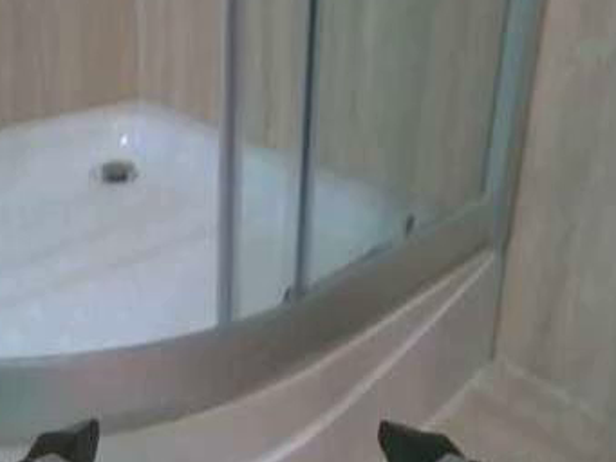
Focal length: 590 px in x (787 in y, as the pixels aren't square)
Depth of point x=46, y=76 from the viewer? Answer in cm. 117.0 cm
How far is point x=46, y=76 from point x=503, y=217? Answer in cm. 89.6 cm
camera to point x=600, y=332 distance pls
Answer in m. 0.794 m
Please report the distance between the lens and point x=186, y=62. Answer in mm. 1163 mm
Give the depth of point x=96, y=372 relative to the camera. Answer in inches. 19.1 in
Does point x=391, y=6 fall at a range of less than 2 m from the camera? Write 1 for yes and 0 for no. 1
